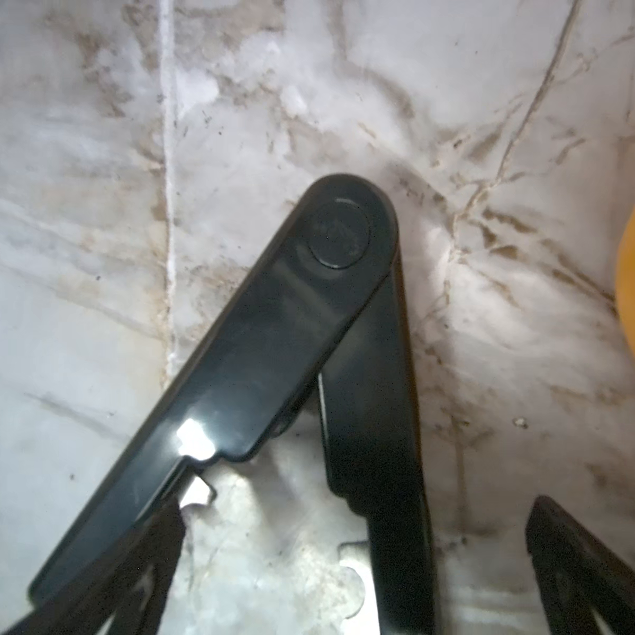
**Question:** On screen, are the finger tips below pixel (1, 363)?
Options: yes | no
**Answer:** yes

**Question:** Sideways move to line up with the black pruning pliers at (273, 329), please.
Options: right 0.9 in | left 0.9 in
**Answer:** left 0.9 in

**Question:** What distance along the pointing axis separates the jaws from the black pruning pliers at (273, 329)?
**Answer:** 0.8 in.

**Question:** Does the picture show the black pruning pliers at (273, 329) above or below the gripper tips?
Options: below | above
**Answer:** above

